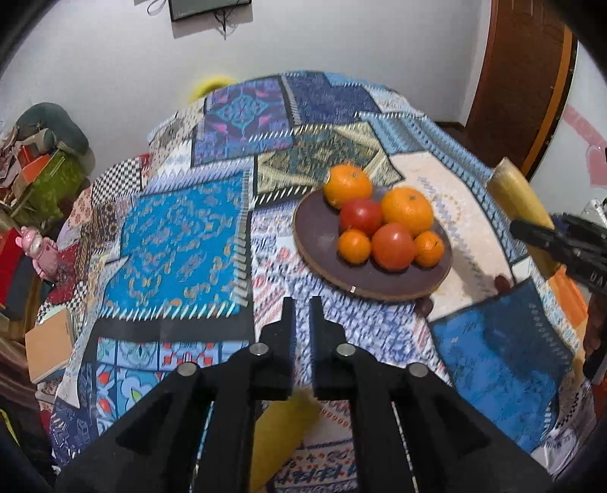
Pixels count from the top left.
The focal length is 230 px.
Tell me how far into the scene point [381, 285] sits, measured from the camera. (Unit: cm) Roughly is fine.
22 cm
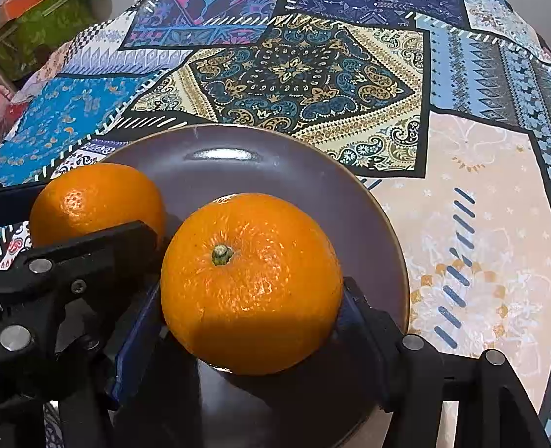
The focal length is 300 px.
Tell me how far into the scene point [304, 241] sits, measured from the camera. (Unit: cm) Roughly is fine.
9 cm
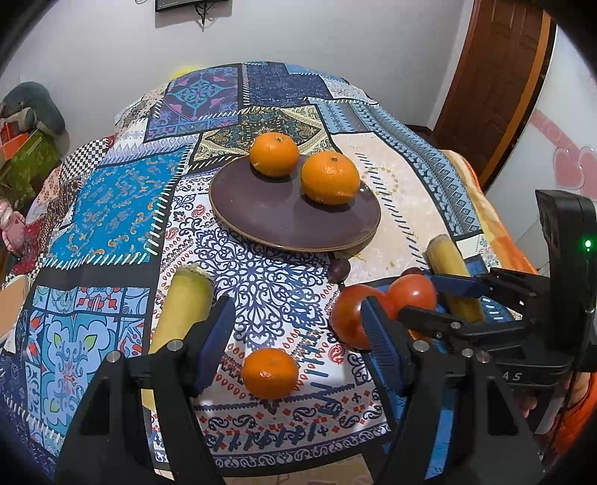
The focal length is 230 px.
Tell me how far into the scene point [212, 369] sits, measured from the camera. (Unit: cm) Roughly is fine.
7 cm
